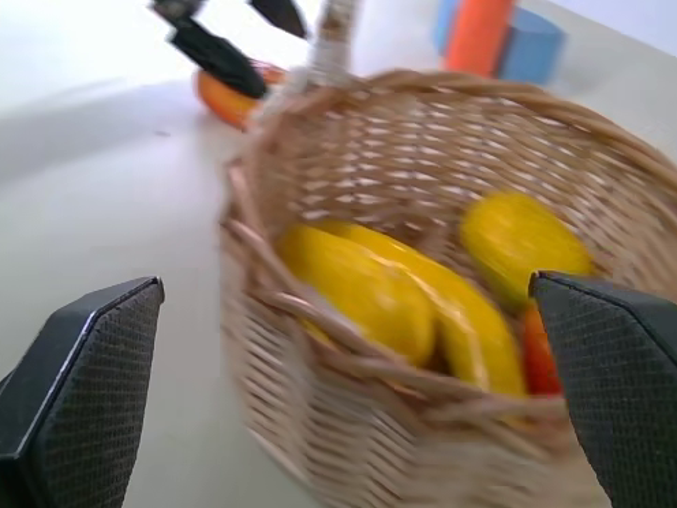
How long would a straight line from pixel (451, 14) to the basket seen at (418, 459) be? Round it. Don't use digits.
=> Forty-eight centimetres
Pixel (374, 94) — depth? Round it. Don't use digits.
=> Twenty-six centimetres
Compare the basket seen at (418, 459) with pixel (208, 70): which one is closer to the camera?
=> The basket seen at (418, 459)
